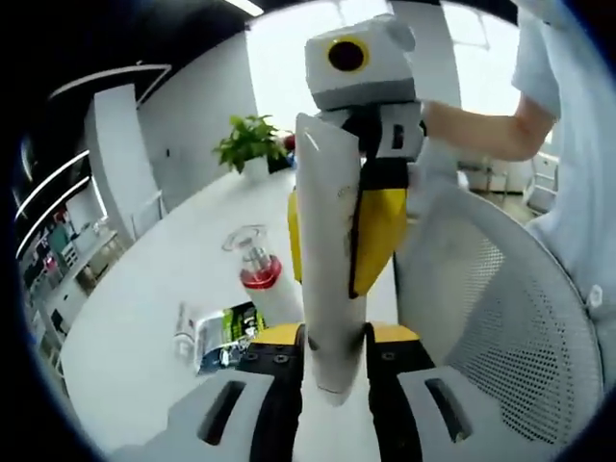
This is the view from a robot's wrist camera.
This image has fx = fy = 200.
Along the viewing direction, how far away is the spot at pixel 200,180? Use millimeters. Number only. 2292
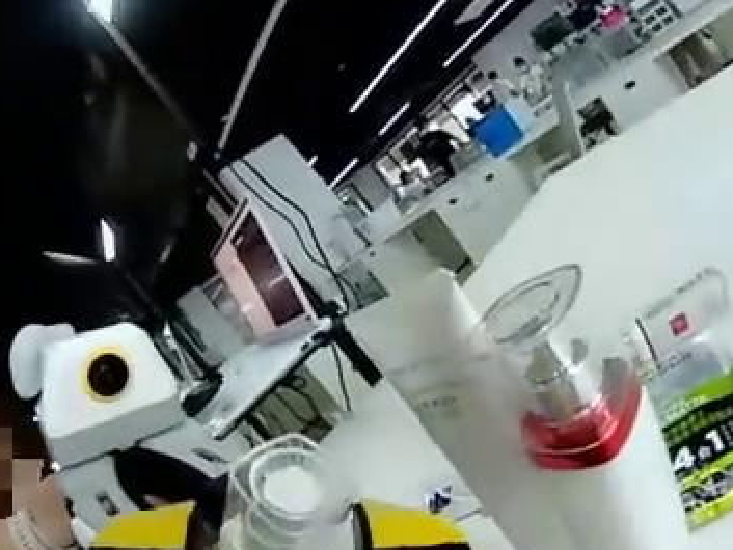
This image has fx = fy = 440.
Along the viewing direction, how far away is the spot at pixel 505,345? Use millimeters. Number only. 118
